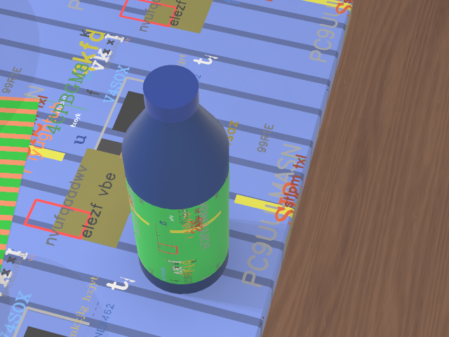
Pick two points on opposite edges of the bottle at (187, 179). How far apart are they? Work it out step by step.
Real size ≈ 6.1 cm
Opposite edges: (125, 179), (229, 179)
Size in pixels = 229 - 125 = 104 px
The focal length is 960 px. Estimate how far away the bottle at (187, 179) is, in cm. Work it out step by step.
Depth = focal length × real size / size in pixels = 960 × 6.1 / 104 = 56.3 cm
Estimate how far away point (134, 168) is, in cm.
55.0
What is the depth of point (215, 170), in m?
0.551
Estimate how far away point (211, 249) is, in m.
0.619
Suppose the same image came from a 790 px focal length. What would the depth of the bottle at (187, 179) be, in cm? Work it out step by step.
Depth = focal length × real size / size in pixels = 790 × 6.1 / 104 = 46.3 cm
